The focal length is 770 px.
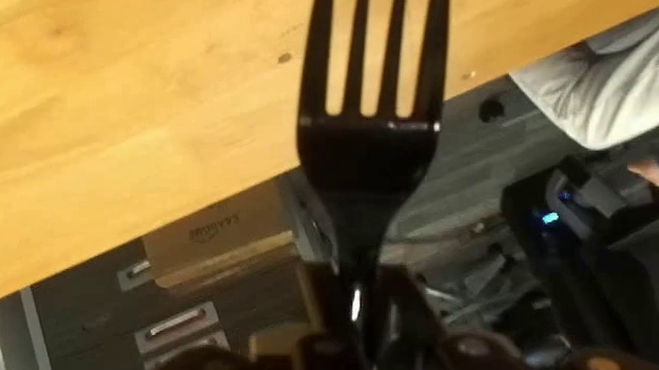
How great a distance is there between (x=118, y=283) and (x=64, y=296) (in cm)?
15.0

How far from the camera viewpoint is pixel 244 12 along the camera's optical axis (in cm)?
42.5

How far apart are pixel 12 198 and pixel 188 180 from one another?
0.131 m

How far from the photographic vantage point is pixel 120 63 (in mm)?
419

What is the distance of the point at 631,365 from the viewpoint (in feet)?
0.415

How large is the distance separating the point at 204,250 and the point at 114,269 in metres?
0.261

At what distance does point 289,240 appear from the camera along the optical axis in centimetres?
197.3

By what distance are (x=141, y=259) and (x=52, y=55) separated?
1.637m

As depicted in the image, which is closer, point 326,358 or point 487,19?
point 326,358

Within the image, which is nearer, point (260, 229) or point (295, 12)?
point (295, 12)

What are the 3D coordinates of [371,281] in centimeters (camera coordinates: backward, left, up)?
(-16.1, -0.8, -2.0)

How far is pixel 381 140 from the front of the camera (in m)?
0.162

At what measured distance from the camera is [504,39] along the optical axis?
575 mm

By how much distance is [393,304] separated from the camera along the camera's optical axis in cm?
14.6

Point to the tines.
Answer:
(361,39)

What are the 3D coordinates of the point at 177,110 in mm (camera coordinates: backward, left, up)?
(-481, 96, 47)

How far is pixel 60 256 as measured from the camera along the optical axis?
1.952 ft

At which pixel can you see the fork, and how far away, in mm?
[369,156], 162 mm

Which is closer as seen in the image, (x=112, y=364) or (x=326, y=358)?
(x=326, y=358)
